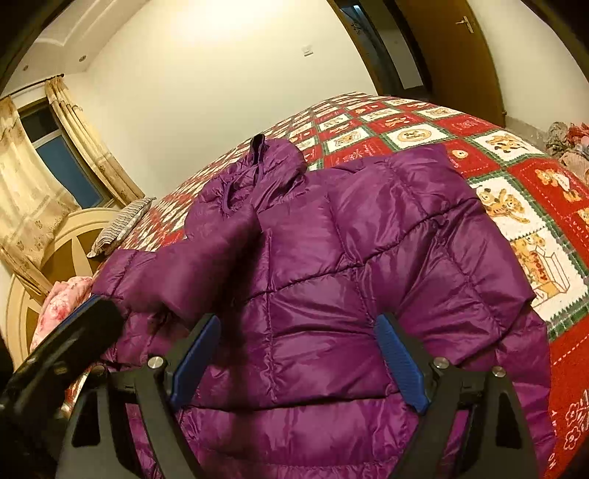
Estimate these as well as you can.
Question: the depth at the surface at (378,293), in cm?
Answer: 11.4 centimetres

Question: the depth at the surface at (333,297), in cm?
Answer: 12.5 centimetres

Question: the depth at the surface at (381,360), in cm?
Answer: 9.6 centimetres

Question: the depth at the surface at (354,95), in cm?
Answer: 76.6 centimetres

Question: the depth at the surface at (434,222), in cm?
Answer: 11.1 centimetres

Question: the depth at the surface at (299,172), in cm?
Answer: 27.3 centimetres

